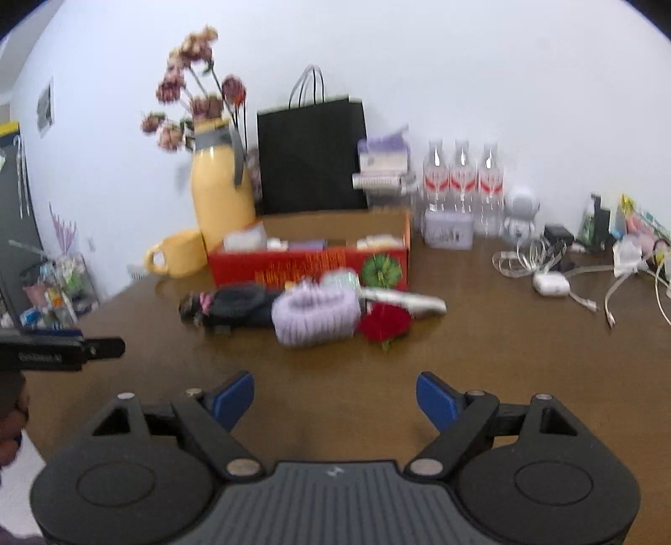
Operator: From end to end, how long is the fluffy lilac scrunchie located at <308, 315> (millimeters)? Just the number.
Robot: 96
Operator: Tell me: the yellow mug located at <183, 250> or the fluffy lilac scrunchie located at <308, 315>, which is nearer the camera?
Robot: fluffy lilac scrunchie
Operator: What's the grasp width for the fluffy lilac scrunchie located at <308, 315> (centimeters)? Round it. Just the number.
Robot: 7
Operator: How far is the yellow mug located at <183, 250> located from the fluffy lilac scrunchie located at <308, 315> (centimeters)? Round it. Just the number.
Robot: 40
